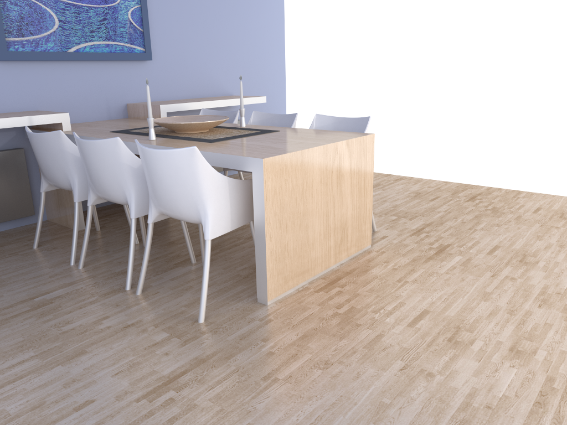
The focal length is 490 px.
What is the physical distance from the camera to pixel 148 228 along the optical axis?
2.48m

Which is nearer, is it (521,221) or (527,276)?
(527,276)

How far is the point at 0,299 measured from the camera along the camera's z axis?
2509mm

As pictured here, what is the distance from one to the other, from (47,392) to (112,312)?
0.60 m

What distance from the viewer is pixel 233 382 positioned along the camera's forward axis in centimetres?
180

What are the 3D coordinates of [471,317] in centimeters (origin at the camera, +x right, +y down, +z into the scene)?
(85, 48, 222)

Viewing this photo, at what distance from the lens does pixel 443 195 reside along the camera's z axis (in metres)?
4.31

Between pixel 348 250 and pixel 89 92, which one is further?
pixel 89 92

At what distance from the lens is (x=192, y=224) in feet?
12.0

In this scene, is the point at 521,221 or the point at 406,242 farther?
the point at 521,221

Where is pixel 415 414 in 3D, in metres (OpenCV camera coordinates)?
(0.43, 0.66, 1.61)

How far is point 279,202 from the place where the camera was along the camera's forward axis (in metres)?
2.32

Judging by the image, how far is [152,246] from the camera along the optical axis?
3.21m

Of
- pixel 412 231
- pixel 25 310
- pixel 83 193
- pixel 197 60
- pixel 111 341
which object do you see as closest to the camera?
pixel 111 341

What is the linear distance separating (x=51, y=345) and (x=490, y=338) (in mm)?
1844

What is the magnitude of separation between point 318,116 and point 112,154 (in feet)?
4.96

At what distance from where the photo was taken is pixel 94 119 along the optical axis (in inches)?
158

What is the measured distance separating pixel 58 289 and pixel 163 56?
257cm

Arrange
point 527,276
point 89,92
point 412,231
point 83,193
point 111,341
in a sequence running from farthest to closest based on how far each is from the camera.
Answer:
point 89,92
point 412,231
point 83,193
point 527,276
point 111,341

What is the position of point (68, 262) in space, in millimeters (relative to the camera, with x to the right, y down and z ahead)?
(-1307, 301, 2982)

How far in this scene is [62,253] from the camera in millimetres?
3121

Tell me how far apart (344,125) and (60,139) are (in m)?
1.79

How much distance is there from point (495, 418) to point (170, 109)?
130 inches
